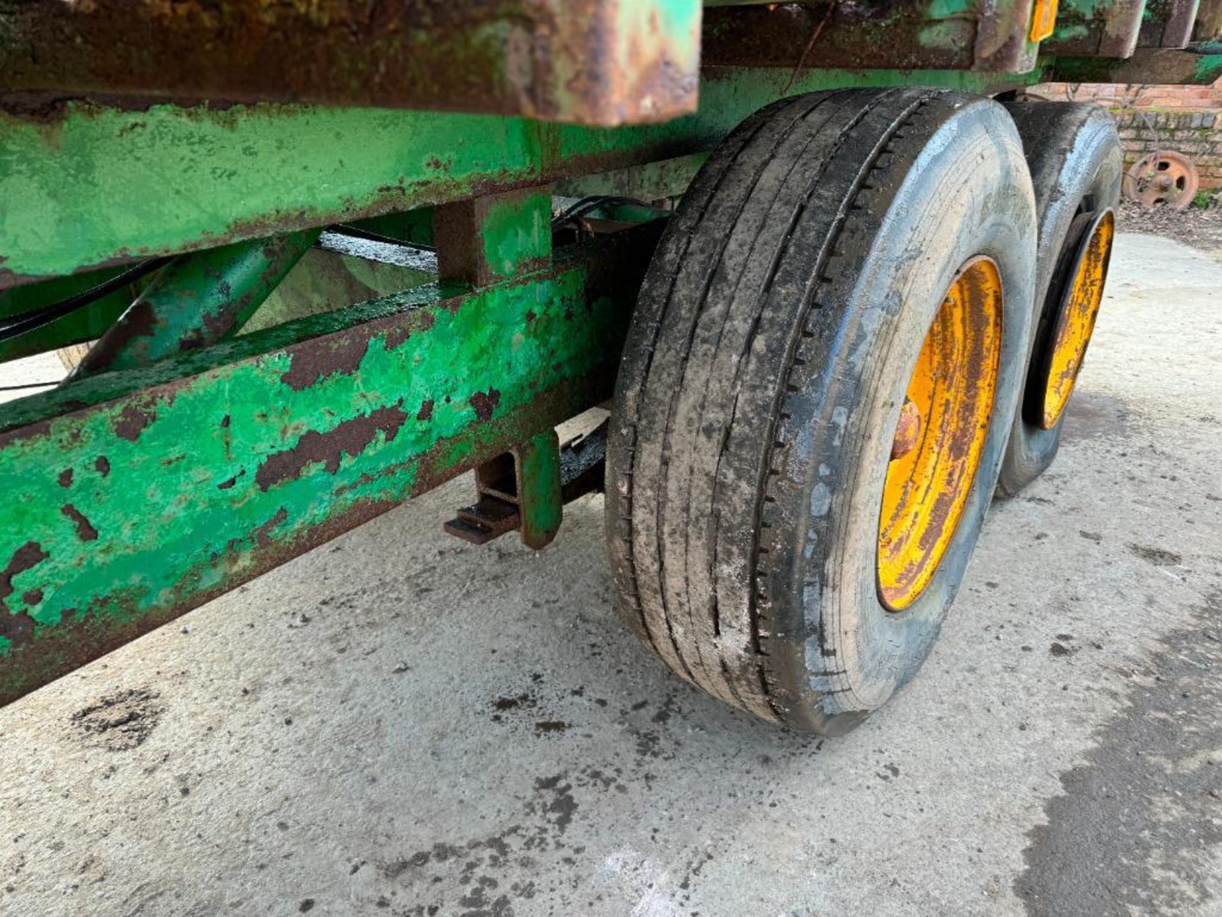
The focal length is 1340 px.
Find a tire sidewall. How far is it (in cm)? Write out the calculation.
Pixel: (877, 394)
Edges: (824, 726), (980, 100)
Size in the image = sqrt((980 - 824)**2 + (726 - 100)**2) = 645 px
Actual size ~ 104.0 cm
Distance from the camera = focal length * actual size / size in the image = 1340 * 104.0 / 645 = 216.1 cm
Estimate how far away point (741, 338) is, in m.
2.058
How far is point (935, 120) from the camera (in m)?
2.154
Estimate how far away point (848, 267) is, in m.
2.027
